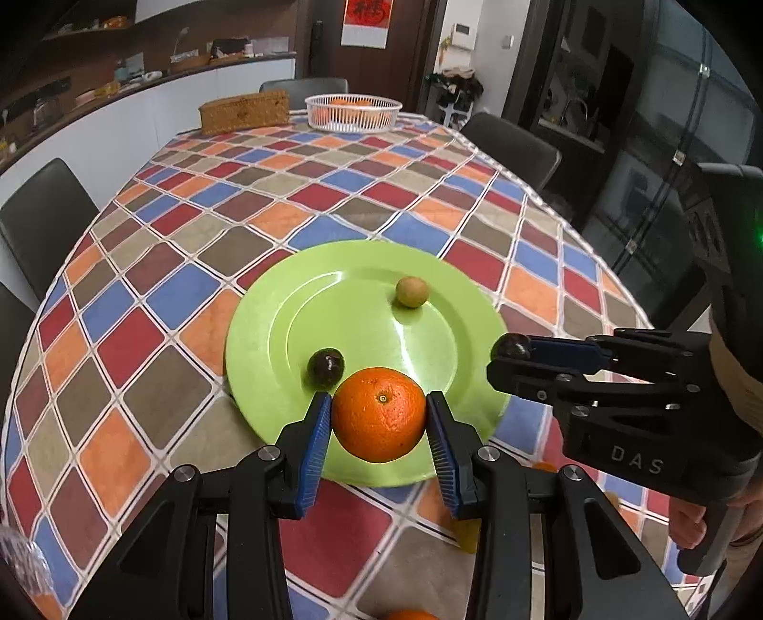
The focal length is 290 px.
If you put the orange near column 380, row 405 next to the woven box near column 226, row 115 on a table, which would be longer?
a: the woven box b: the orange
a

the move from the white plastic basket near column 377, row 117 to the dark round fruit near column 327, row 362 in camera left/right, up/down, forward/back?
a: left 3 centimetres, up 55 centimetres, back 42 centimetres b: left 3 centimetres, down 55 centimetres, back 42 centimetres c: right 3 centimetres, down 55 centimetres, back 42 centimetres d: right 3 centimetres, up 55 centimetres, back 42 centimetres
b

With the white plastic basket near column 377, row 117 as the reference, is the woven box near column 226, row 115 to its left or right in the image?
a: left b: right
a

The white plastic basket near column 377, row 117 doesn't move. Which direction in the frame, up or down, does the green plate near column 332, row 294 have to travel to reach it?
a: up b: down
a

is the green plate near column 332, row 294 down or up from the orange near column 380, row 405 in the photo? pick one
a: up b: down
a

Depth from the camera, the dark round fruit near column 327, row 362 as reference: is the orange near column 380, row 405 farther or closer?
a: closer b: farther
a

Is the green plate near column 332, row 294 at a larger or smaller distance from the camera than the white plastic basket near column 377, row 117? Pick farther or closer.
a: closer b: farther
a

quick one: does the woven box near column 226, row 115 move right or left to get to the orange near column 380, row 405?
a: left b: right
b

